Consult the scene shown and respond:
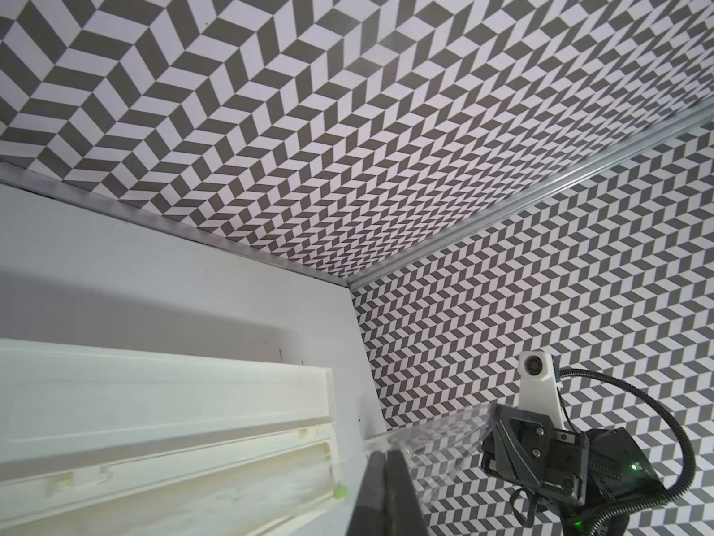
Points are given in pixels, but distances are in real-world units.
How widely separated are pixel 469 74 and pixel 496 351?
567mm

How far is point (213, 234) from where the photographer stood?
50.9cm

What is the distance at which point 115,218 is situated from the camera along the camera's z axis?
0.38 meters

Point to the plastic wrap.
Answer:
(440, 446)

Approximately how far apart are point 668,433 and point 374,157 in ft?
2.40

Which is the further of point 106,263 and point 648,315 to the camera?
point 648,315

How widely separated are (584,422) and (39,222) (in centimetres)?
93.8

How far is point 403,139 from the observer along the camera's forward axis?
0.45m

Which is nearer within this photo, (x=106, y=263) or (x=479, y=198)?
(x=106, y=263)

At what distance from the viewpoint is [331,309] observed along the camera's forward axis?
79.3 cm

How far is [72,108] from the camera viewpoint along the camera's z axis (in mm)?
277

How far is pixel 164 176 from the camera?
38.0 cm

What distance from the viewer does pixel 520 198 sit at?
0.72 meters

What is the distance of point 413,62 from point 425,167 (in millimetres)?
199

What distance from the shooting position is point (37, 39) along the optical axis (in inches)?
8.98

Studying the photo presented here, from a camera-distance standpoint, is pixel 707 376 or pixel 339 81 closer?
pixel 339 81

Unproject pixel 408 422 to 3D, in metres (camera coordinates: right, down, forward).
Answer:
(0.139, 0.386, 0.794)

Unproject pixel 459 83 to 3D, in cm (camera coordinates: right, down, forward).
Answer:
(13.1, -22.0, 39.0)
